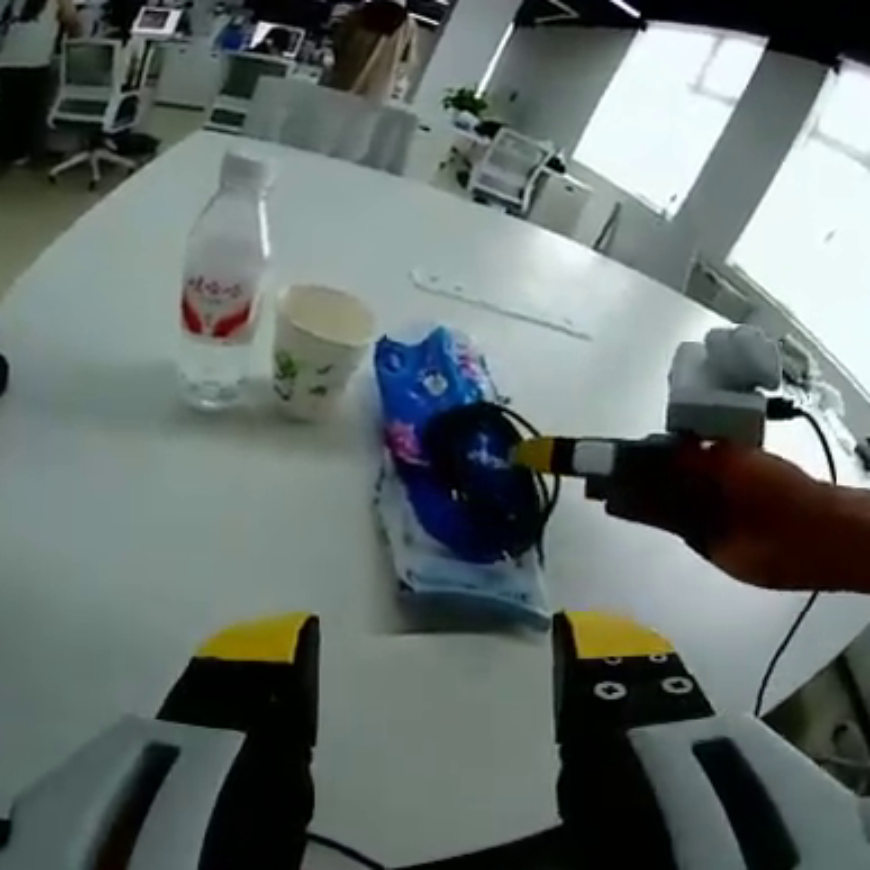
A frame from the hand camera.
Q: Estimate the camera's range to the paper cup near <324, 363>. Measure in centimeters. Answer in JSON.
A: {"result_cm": 29.9}
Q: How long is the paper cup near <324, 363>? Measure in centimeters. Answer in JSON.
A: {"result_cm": 9.4}
